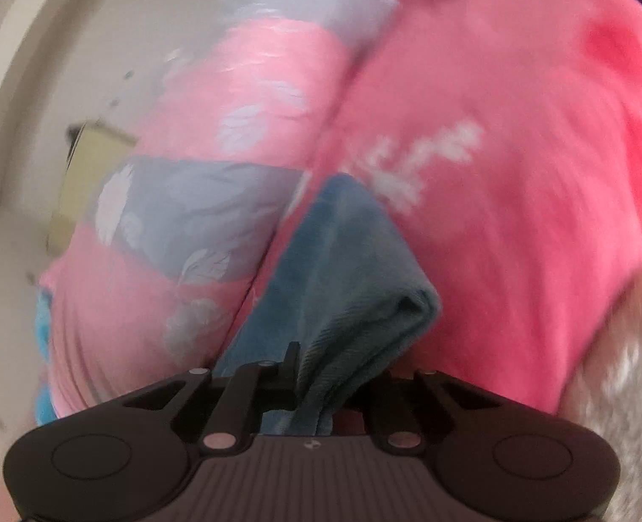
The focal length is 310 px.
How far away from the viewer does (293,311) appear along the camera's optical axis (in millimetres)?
199

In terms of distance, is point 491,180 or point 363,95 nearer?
point 491,180

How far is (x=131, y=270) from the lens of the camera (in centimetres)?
33.2

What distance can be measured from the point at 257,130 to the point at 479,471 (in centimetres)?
34.6

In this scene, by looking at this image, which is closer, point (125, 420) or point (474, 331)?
point (125, 420)

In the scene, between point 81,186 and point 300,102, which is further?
point 81,186

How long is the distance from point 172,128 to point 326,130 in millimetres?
207

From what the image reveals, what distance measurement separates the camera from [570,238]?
90 mm

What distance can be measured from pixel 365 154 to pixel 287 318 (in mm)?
154

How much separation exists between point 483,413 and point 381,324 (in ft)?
0.126

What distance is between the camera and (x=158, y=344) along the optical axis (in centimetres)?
34.3

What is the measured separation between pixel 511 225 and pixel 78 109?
301.6 cm

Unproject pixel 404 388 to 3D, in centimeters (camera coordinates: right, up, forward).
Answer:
(2.5, -3.7, 8.5)

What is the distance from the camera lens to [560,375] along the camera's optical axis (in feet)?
0.276

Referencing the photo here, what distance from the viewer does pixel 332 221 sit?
0.189 m

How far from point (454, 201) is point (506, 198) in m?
0.029

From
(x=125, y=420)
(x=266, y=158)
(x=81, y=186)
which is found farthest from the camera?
(x=81, y=186)

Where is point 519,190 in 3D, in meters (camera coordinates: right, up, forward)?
(0.084, 0.031, 0.112)

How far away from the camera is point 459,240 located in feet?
0.436

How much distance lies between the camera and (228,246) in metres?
0.343

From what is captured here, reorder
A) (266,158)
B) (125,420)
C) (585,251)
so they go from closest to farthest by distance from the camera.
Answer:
(125,420) → (585,251) → (266,158)

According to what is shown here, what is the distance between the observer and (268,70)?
31.0 cm

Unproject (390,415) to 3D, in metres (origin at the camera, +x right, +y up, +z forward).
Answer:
(0.016, -0.036, 0.066)
